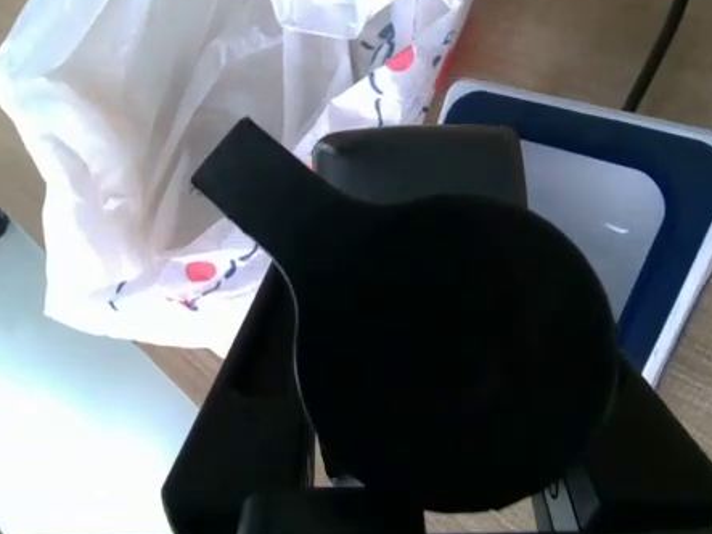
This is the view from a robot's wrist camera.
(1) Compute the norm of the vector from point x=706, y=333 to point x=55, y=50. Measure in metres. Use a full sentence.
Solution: The actual distance between point x=706, y=333 and point x=55, y=50 is close to 0.368 m.
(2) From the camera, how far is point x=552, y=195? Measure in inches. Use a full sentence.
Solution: In camera coordinates, point x=552, y=195 has a depth of 6.4 in.
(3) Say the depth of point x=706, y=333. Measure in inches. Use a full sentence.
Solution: The distance from the camera to point x=706, y=333 is 7.6 in.
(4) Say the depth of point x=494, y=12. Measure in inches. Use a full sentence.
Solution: The depth of point x=494, y=12 is 9.8 in.
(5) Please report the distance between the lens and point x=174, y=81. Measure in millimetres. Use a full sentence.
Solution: From where the picture was taken, point x=174, y=81 is about 338 mm away.
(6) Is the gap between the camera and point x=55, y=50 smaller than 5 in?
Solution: no
